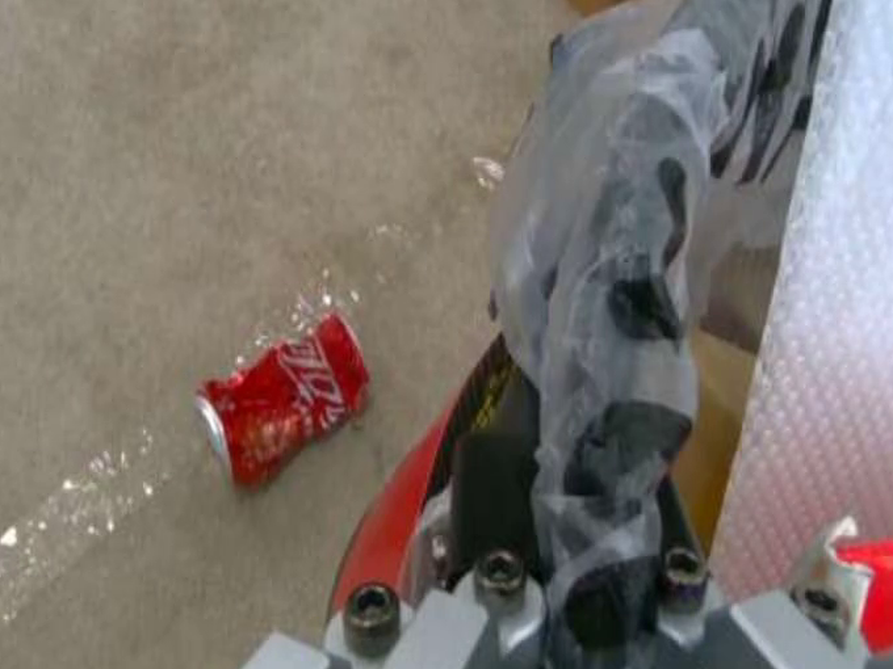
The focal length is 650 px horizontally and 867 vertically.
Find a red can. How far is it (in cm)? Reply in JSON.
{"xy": [284, 398], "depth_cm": 48.4}
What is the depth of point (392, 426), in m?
0.540
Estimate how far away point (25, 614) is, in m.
0.412
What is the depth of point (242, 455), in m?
0.456
